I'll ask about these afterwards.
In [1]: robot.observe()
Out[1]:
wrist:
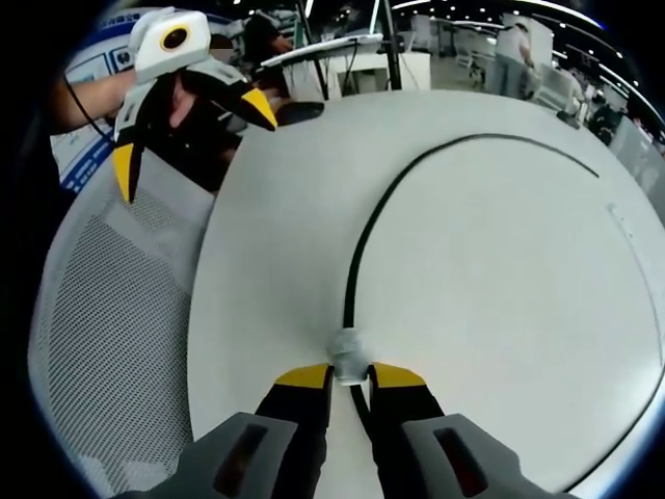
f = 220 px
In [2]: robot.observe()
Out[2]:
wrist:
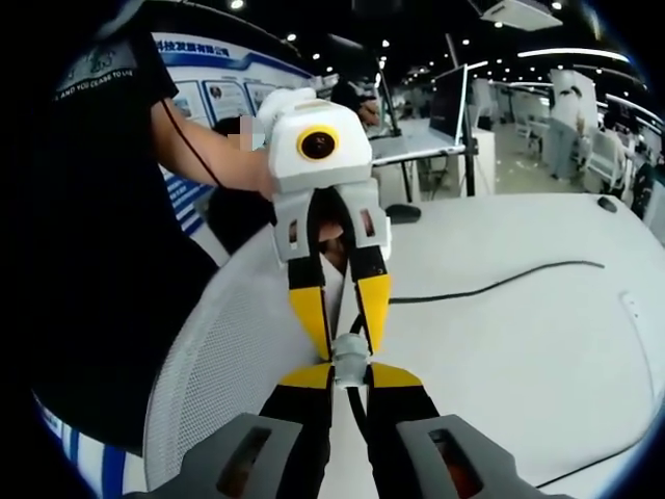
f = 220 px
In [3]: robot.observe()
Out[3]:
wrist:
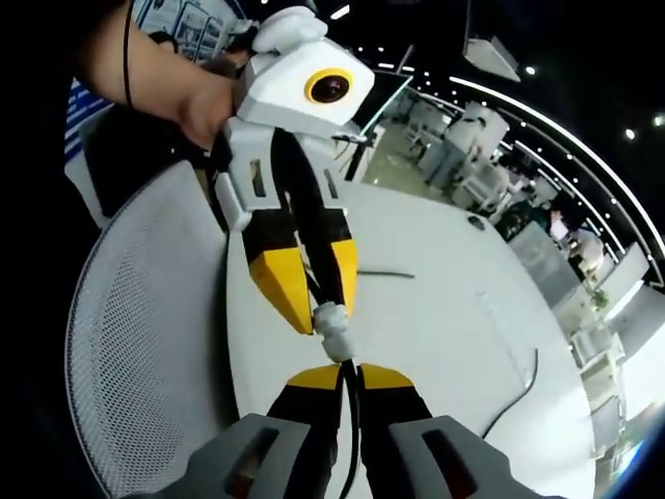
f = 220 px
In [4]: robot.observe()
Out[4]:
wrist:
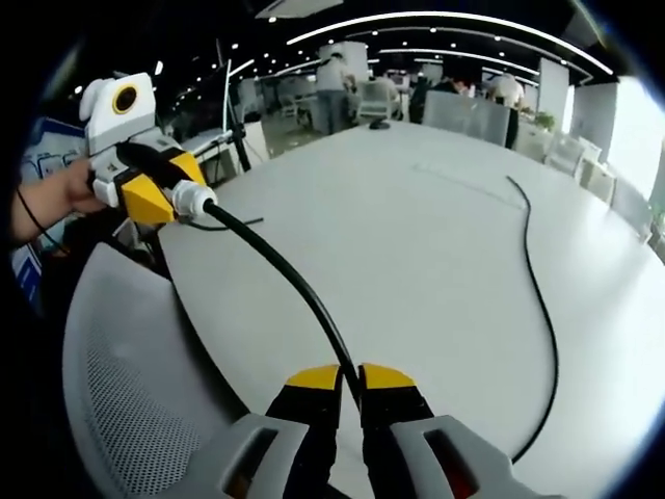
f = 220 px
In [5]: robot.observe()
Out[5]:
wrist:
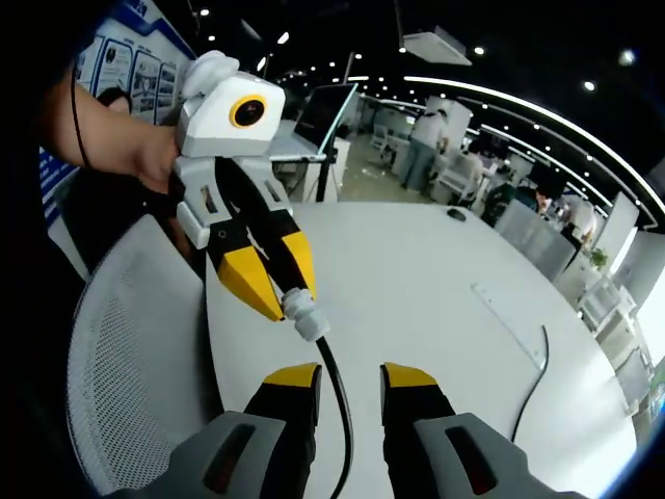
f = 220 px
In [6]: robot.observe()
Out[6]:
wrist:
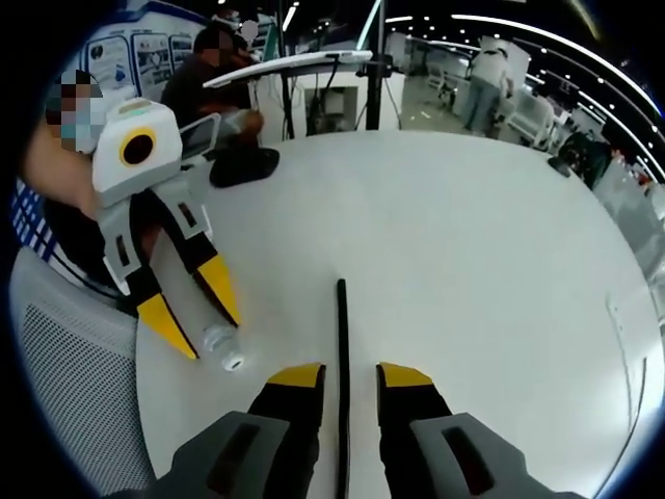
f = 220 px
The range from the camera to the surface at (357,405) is 11.6 centimeters.
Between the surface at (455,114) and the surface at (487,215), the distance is 399.3 centimeters.
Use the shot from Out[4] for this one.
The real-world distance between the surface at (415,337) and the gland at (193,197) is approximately 23.0 centimeters.
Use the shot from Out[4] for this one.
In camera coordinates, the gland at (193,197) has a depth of 9.7 centimeters.
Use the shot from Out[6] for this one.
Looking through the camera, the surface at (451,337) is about 14.2 centimeters away.
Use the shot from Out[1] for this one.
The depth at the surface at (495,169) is 19.8 centimeters.
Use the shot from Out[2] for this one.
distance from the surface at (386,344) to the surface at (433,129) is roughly 73.2 centimeters
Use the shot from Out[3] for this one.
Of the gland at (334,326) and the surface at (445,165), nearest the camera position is the gland at (334,326).
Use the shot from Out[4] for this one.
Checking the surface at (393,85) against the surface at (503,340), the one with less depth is the surface at (503,340).
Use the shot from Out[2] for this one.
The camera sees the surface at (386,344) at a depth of 28.4 centimeters.
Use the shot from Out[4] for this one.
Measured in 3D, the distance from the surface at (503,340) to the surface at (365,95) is 330.0 centimeters.
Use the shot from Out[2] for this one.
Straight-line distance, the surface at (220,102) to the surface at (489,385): 220.3 centimeters.
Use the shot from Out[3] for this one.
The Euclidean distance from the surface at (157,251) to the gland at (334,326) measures 22.2 centimeters.
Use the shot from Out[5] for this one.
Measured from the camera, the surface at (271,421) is 5.5 centimeters away.
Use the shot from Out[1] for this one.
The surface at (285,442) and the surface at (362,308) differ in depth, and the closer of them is the surface at (285,442).
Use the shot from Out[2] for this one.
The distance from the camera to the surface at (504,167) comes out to 245.0 centimeters.
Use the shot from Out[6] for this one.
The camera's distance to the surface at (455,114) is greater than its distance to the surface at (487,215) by 260.7 centimeters.
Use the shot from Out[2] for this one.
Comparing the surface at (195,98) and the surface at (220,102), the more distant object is the surface at (220,102).
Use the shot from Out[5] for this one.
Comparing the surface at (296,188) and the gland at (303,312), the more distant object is the surface at (296,188).
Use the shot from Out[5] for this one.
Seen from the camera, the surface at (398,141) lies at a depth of 384.0 centimeters.
